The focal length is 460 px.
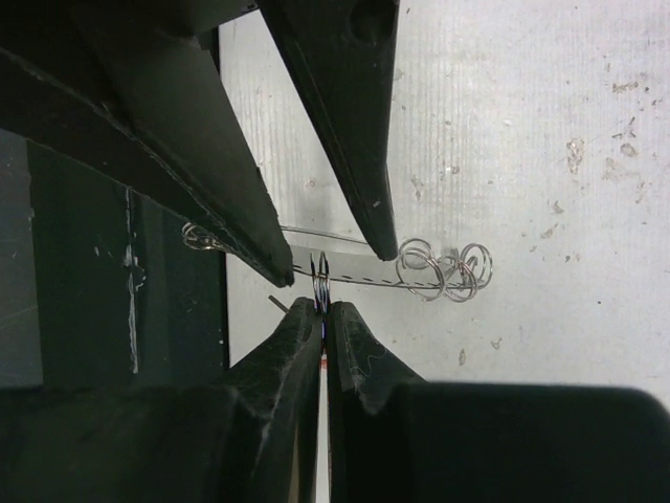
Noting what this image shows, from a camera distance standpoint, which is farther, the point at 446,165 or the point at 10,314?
the point at 10,314

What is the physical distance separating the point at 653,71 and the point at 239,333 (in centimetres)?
31.2

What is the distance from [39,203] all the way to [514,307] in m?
0.33

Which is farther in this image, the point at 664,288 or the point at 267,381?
the point at 664,288

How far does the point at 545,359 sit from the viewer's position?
296mm

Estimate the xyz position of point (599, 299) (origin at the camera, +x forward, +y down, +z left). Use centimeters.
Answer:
(29.1, 3.1, -17.0)

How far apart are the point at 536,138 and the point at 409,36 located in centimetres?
10.3

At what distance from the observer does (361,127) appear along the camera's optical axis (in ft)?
0.30

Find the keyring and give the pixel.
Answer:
(354,279)

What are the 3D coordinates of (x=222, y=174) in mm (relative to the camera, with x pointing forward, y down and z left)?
(114, -19, 28)

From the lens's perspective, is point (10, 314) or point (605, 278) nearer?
point (605, 278)

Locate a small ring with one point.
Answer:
(319,277)

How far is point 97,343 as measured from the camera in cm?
31.8

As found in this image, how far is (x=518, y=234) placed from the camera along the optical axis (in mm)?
291

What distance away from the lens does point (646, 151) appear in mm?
281

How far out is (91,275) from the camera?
0.31 meters

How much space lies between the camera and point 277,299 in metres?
0.31

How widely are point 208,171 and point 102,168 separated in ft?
0.08

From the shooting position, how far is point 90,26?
7.6 cm
